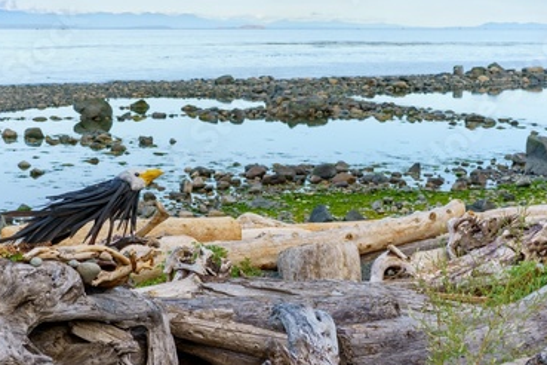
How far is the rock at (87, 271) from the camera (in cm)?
787.5
